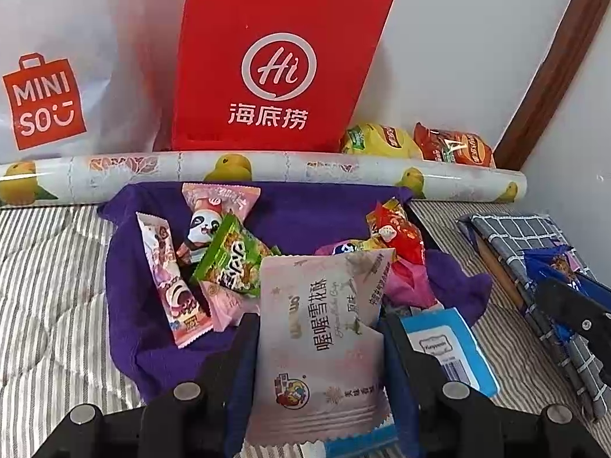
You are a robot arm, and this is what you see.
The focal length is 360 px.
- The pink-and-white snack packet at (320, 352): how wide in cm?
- approximately 3.7 cm
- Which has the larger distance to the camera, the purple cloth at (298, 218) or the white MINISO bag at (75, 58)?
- the purple cloth
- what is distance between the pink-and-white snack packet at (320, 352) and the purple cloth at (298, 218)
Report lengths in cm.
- approximately 32.3 cm
